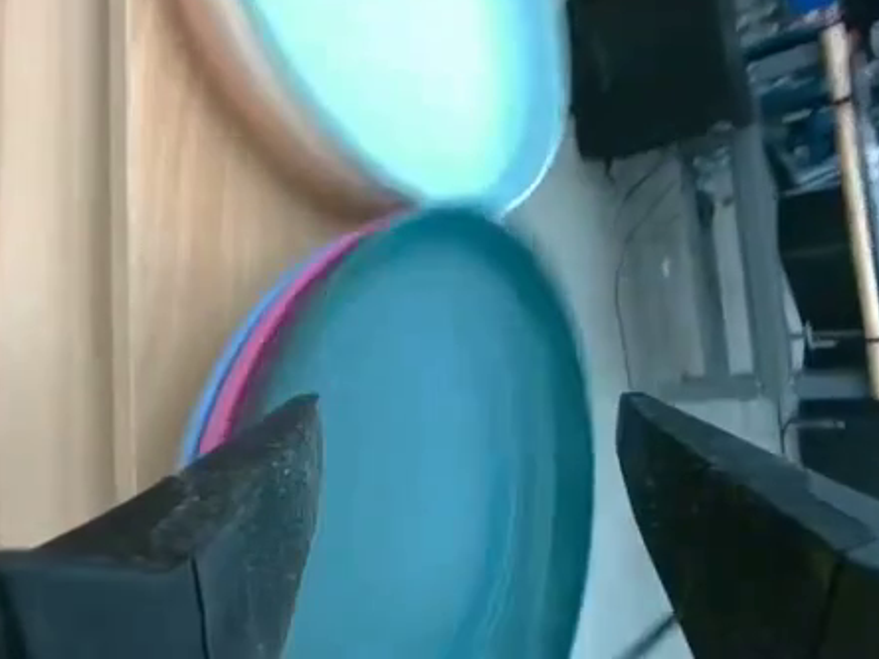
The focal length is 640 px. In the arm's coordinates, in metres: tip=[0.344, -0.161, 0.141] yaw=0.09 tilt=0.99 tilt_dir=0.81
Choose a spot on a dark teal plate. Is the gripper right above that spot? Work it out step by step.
Dark teal plate: pixel (432, 422)
Where the gripper would land: (162, 428)
Offset right in the image ≈ 0.086 m
Offset up in the image ≈ 0.004 m
Image right, in the arm's axes = (cos(yaw), sin(yaw)) = (cos(0.09), sin(0.09)) = (0.996, 0.090)
Image up, in the arm's axes = (-sin(yaw), cos(yaw)) = (-0.090, 0.996)
Move = offset right · image right + offset up · image up = 0.086 · (0.996, 0.090) + 0.004 · (-0.090, 0.996) = (0.085, 0.012) m
New position = tip + move = (0.344, -0.161) + (0.085, 0.012) = (0.429, -0.149) m
Length of the move = √(0.085² + 0.012²) = 0.086 m
Lined up (within 0.02 m)? 0.086 ≥ 0.02, so no
